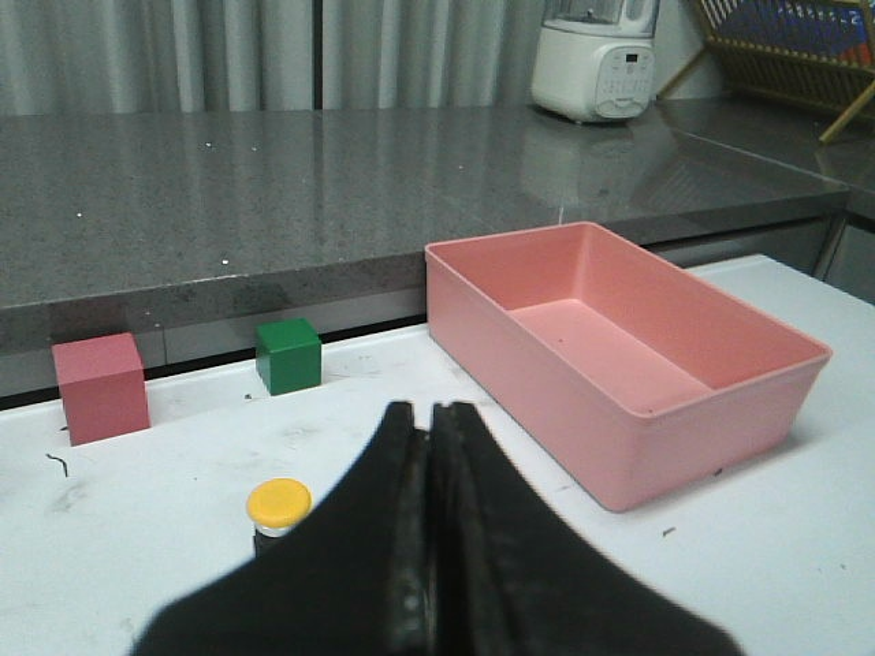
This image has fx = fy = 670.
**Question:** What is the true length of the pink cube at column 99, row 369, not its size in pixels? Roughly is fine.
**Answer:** 8 centimeters

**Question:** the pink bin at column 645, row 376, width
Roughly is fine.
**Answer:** 35 centimeters

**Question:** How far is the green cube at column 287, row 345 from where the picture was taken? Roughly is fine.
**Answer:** 60 centimeters

